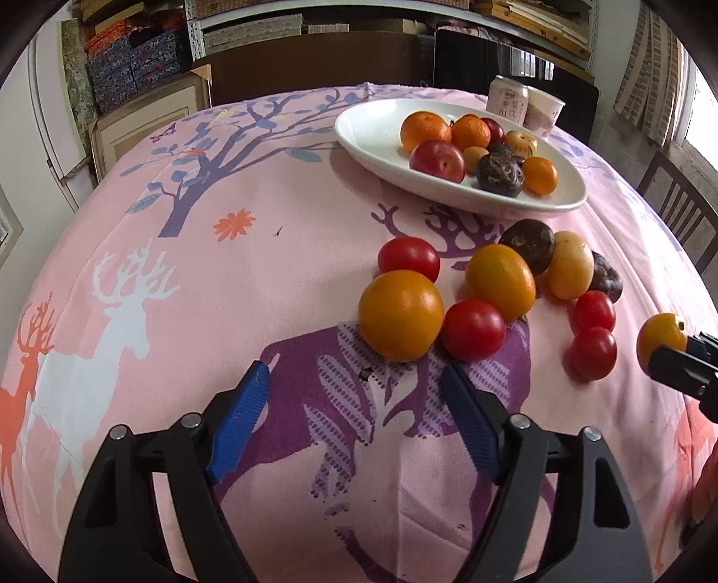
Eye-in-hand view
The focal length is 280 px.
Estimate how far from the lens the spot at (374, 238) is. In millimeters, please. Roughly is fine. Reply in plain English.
169 mm from the camera.
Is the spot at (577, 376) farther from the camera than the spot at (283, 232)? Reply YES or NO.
NO.
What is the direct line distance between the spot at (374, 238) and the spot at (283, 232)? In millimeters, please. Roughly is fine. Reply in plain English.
~58 mm
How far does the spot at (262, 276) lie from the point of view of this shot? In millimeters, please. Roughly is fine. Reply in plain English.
Depth: 152 mm.
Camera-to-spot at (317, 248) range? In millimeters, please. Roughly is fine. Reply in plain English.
The camera is 165 mm from the spot at (317, 248).
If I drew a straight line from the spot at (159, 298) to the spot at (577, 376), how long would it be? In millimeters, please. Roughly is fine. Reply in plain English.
roughly 255 mm
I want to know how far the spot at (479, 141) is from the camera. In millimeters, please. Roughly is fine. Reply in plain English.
Somewhere near 208 mm.
